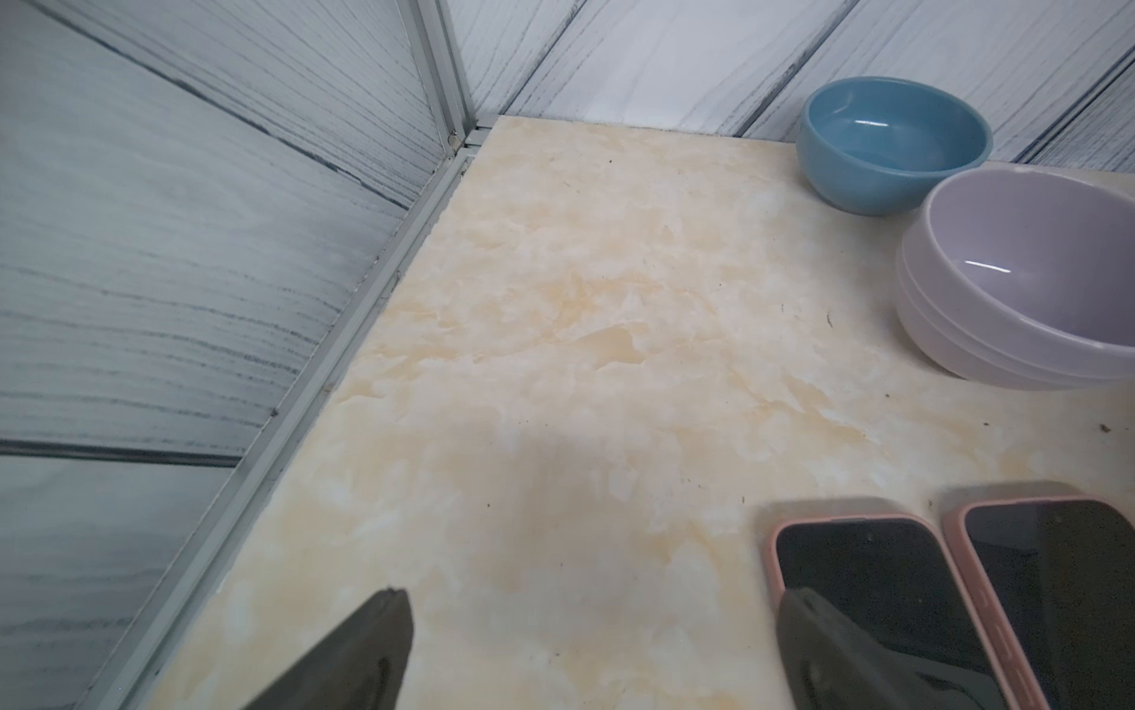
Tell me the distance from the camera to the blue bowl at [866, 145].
approx. 0.312 meters

